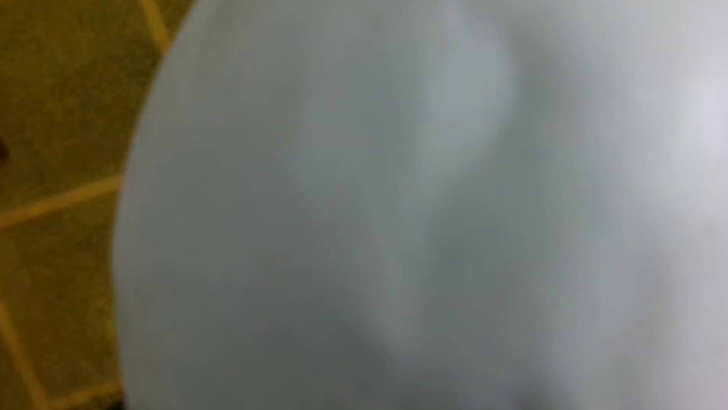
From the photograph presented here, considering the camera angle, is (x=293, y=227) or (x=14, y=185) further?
(x=14, y=185)

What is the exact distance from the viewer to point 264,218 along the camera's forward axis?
0.223 feet

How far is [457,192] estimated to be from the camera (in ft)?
0.223

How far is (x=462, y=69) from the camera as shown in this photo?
68 mm

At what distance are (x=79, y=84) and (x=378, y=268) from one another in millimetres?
87

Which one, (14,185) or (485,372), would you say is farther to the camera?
(14,185)

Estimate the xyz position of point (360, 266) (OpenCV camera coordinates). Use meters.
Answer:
(0.000, 0.006, 0.067)

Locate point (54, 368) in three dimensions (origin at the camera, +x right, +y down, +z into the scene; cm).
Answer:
(-6.2, 3.3, 14.3)

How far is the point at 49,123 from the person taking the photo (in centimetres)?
13.1

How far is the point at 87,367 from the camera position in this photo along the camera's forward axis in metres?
0.144

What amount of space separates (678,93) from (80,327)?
0.120 meters

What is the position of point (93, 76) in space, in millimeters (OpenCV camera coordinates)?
(-50, -24, 130)

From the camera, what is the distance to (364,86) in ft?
0.222

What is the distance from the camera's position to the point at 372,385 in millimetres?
69

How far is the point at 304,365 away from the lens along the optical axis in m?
0.069

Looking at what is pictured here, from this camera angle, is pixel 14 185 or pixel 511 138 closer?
pixel 511 138

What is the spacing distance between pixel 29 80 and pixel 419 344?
0.319 feet

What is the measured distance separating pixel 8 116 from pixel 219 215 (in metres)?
0.081

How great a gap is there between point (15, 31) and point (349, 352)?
3.80 inches

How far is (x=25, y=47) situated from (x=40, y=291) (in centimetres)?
4.7

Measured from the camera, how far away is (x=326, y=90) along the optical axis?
6.8 cm
